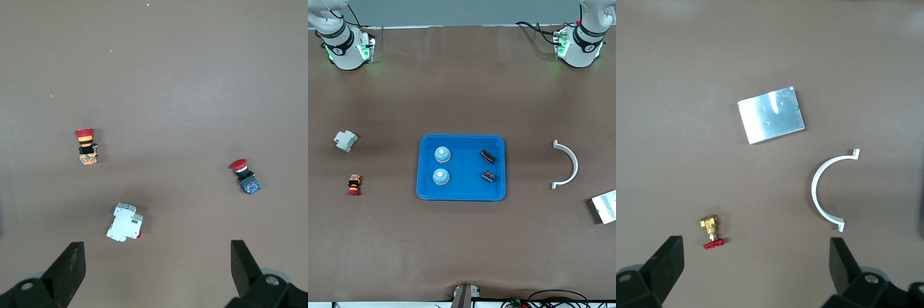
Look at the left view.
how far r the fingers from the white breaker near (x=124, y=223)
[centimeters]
41.8
